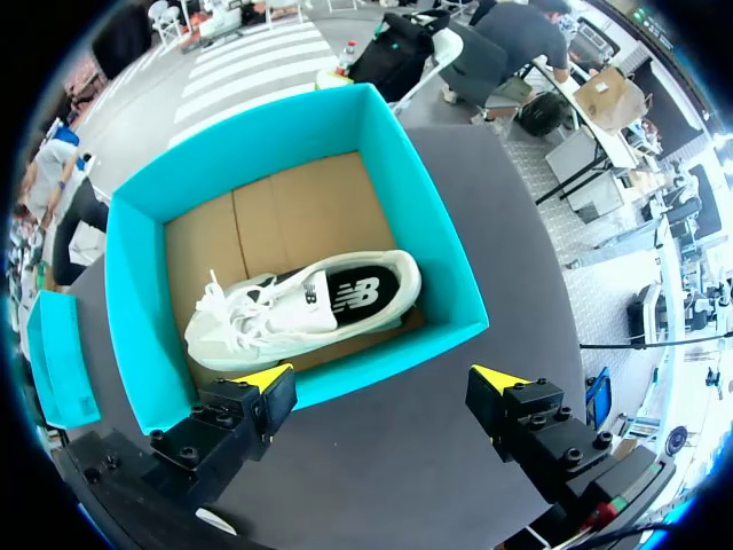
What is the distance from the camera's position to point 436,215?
205mm

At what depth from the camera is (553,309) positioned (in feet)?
1.210

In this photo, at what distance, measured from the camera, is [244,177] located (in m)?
0.288

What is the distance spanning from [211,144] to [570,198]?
2205 millimetres

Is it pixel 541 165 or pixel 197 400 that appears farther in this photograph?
pixel 541 165

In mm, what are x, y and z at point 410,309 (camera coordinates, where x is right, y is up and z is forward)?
(37, -37, 319)

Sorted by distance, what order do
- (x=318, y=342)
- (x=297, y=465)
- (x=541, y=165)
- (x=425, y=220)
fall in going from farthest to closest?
(x=541, y=165), (x=297, y=465), (x=425, y=220), (x=318, y=342)

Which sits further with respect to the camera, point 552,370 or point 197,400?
point 552,370

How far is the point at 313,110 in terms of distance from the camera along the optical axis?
228 mm

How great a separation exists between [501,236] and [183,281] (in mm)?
516

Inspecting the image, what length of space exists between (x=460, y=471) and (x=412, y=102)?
1928 mm

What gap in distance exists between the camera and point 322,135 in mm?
280

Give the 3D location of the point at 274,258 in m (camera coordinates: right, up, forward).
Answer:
(-0.145, 0.032, 0.300)

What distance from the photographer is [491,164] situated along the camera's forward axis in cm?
40.3

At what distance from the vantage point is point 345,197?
0.329m

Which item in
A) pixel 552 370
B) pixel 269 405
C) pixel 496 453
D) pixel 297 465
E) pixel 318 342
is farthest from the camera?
pixel 552 370

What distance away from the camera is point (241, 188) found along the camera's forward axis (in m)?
0.303

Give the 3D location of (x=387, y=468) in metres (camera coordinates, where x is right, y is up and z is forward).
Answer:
(0.008, -0.275, 0.280)

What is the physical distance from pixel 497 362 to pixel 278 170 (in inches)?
17.63

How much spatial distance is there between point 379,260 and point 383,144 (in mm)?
144

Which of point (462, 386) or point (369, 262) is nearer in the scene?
point (369, 262)

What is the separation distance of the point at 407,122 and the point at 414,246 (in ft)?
4.752

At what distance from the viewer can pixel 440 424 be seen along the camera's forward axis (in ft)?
0.993
